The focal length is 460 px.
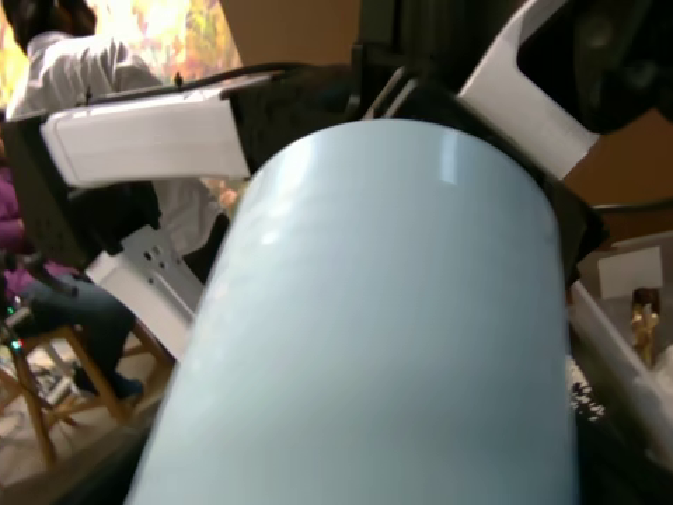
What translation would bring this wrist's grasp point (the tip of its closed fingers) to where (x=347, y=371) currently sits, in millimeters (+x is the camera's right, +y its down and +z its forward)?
(-3, -19, -33)

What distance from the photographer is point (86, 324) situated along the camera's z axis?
1675 millimetres

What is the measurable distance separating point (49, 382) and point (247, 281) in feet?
8.36

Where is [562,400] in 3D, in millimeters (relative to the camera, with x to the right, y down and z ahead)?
(39, 25, 76)

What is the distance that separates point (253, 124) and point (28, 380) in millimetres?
1888

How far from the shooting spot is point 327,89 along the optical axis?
0.24 meters

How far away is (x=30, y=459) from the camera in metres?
1.98

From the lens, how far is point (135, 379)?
205.0 cm

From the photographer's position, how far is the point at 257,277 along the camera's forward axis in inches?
3.13

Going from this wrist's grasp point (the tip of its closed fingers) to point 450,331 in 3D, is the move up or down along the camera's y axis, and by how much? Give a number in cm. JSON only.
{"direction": "up", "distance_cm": 2.3}

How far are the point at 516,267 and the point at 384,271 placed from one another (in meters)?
0.03

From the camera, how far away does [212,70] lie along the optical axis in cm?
231.0

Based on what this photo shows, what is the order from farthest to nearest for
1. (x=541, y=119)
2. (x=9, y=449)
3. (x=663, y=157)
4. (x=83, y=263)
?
(x=9, y=449), (x=663, y=157), (x=83, y=263), (x=541, y=119)

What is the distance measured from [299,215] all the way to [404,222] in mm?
20

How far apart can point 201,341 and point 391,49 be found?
188mm

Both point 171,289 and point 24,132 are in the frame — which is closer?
point 24,132

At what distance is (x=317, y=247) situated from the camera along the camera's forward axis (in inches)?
3.05

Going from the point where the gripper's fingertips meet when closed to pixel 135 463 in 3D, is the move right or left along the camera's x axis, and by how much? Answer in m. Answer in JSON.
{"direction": "left", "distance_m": 0.036}

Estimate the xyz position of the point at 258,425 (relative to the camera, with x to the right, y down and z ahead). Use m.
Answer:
(-0.010, 0.023, 0.061)

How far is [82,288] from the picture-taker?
60.78 inches

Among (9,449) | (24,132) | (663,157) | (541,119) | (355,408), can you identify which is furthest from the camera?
(9,449)

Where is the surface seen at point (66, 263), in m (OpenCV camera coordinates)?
(-0.232, 0.009, 0.401)

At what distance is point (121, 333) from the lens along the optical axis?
1.81 m

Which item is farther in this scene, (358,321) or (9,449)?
(9,449)

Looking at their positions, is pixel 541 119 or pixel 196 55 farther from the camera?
pixel 196 55

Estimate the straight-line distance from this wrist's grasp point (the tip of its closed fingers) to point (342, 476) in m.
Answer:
0.04
